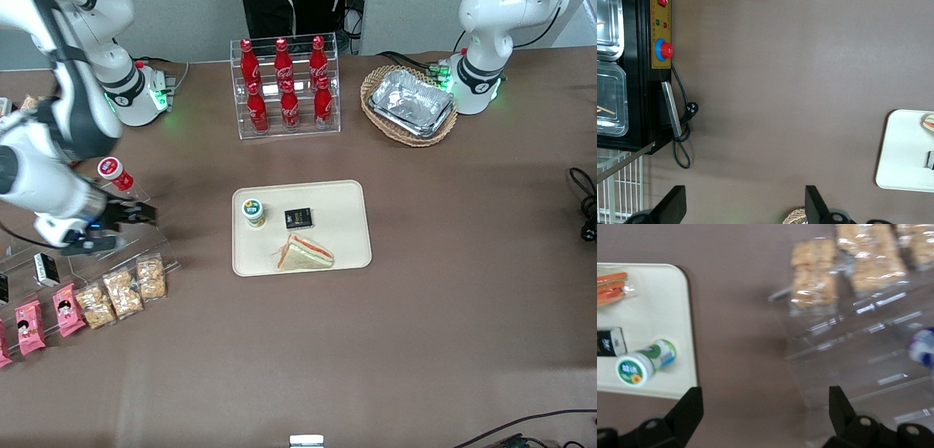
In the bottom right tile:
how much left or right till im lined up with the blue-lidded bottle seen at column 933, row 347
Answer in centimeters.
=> right: 16.7
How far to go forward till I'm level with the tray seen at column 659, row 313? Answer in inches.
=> 10.1
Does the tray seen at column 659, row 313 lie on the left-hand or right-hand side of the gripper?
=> left
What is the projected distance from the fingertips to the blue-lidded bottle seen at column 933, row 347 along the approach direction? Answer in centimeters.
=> 7.3
